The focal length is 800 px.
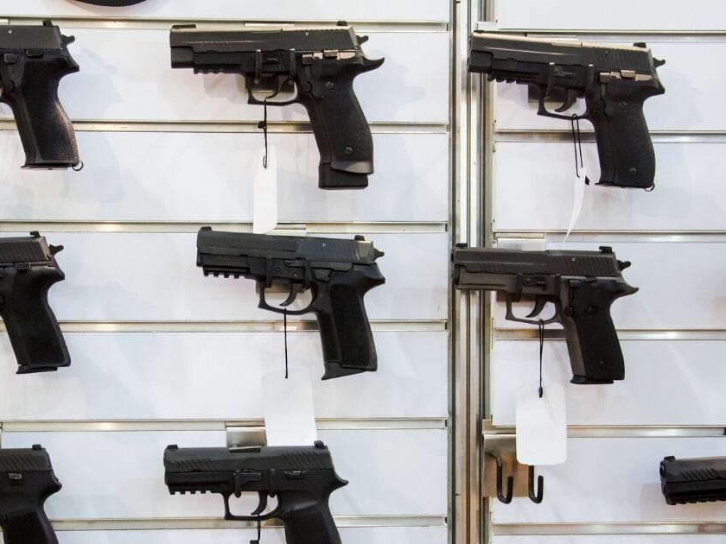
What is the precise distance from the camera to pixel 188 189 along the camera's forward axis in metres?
2.59

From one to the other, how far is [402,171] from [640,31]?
3.01 feet

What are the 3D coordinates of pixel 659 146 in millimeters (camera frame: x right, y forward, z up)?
(992, 2674, 421)

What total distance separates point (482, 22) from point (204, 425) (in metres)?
1.62

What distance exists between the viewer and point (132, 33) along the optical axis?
8.45 feet

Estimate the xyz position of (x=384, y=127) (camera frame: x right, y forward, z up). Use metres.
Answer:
(0.07, 2.63, 0.48)

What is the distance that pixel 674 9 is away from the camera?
265 cm

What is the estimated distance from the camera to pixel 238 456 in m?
2.49

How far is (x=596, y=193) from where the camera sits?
8.72 ft

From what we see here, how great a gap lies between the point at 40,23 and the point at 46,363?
1.09 metres

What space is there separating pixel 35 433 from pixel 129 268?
62cm

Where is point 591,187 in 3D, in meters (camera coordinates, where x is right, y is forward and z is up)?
(0.76, 2.65, 0.28)

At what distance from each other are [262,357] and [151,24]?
3.76 feet

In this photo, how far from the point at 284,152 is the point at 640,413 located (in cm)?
148

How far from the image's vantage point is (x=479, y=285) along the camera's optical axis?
250cm

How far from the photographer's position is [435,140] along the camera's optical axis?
2631mm

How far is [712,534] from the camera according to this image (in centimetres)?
276

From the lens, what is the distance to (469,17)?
103 inches
